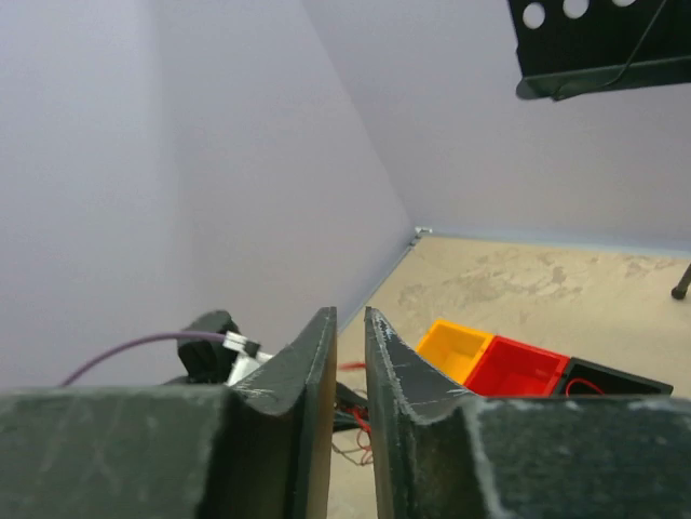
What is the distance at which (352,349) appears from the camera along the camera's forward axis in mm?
944

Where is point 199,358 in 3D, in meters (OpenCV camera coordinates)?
(-0.172, 0.102, 0.470)

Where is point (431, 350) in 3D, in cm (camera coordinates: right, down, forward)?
(13.8, 15.1, 76.1)

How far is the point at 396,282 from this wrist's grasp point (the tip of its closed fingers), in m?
0.905

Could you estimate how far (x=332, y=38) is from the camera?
92.8 cm

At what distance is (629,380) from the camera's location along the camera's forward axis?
1.731ft

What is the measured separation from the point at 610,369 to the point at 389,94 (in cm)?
69.0

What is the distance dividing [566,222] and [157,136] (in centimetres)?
80.5

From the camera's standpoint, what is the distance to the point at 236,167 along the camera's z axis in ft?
2.817

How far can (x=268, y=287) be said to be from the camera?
0.938 m

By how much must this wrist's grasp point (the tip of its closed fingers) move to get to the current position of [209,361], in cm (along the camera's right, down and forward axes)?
(-15.9, 8.8, 32.2)

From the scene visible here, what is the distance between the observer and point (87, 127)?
688 mm

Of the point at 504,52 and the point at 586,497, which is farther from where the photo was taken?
the point at 504,52

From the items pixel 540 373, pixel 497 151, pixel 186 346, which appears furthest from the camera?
pixel 497 151

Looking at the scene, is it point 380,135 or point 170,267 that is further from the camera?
point 380,135

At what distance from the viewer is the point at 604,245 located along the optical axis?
2.657 feet

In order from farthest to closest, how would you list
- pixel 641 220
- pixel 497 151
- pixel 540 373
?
pixel 497 151
pixel 641 220
pixel 540 373

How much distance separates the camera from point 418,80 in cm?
85.9

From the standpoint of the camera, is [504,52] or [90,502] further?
[504,52]

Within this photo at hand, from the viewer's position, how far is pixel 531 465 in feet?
0.098

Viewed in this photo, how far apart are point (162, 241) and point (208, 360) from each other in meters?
0.399

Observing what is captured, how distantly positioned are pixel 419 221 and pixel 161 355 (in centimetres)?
72.2

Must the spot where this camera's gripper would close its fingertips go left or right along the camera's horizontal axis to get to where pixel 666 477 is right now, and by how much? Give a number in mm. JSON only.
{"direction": "right", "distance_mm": 23}

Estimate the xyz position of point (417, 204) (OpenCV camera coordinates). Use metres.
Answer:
(0.169, -0.163, 1.136)

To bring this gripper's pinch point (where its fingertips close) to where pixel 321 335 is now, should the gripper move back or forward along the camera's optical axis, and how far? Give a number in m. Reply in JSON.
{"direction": "back", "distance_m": 0.037}

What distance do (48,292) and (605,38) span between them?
0.821 meters

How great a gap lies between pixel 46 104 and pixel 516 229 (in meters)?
0.910
